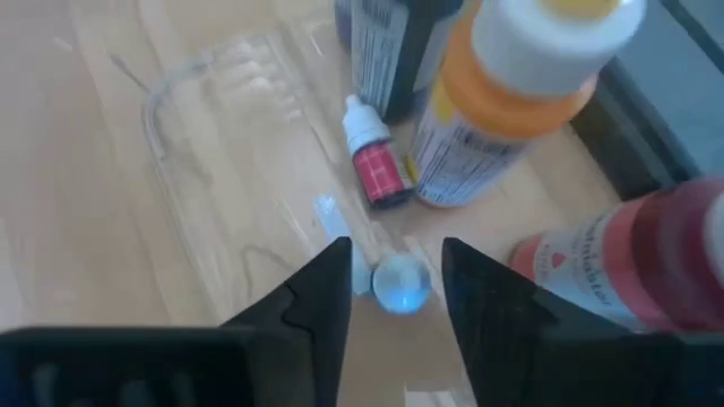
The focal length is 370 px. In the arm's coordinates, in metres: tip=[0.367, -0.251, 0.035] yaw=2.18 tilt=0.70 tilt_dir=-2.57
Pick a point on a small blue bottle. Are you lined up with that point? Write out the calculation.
Small blue bottle: pixel (398, 282)
Where the gripper would land if lowered straight down: (395, 269)
Error right in the picture ≈ 0.001 m
Error up in the picture ≈ -0.003 m
Picture right, in the arm's axes = (cos(yaw), sin(yaw)) = (cos(2.18), sin(2.18)) = (-0.572, 0.820)
Picture up, in the arm's axes = (-sin(yaw), cos(yaw)) = (-0.820, -0.572)
Move = error right × picture right + error up × picture up = 0.001 × (-0.572, 0.820) + (-0.003) × (-0.820, -0.572) = (0.002, 0.003) m
Goal = tip + move = (0.367, -0.251) + (0.002, 0.003) = (0.369, -0.248) m
Distance to move = √(0.002² + 0.003²) = 0.004 m
Lined up (within 0.02 m)? 0.004 < 0.02, so yes
